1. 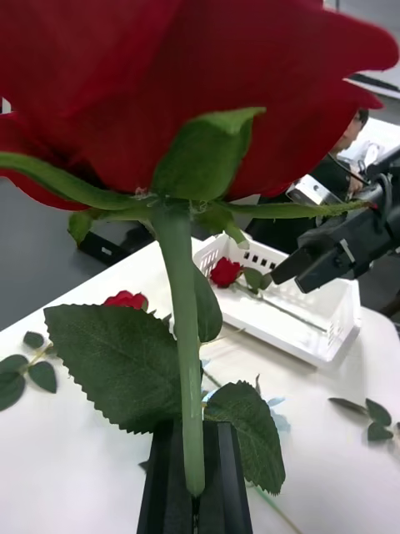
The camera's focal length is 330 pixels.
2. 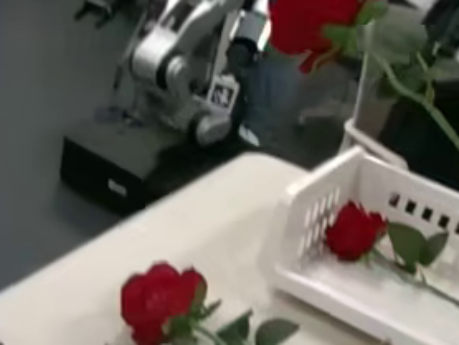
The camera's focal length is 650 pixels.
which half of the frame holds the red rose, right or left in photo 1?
left
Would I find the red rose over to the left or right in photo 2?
right
